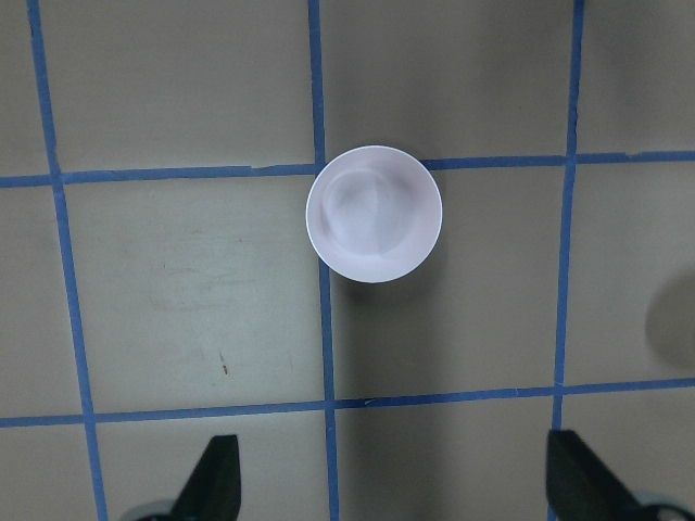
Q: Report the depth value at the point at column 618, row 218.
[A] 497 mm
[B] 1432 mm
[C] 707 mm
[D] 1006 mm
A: [A] 497 mm
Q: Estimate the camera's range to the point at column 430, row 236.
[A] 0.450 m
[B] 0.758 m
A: [A] 0.450 m
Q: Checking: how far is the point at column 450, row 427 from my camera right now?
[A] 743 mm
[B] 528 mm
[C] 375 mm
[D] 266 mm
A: [B] 528 mm
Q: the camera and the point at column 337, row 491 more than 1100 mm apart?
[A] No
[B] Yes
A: [A] No
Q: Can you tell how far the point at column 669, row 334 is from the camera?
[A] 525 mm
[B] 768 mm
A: [A] 525 mm
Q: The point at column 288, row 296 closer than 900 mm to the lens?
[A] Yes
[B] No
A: [A] Yes
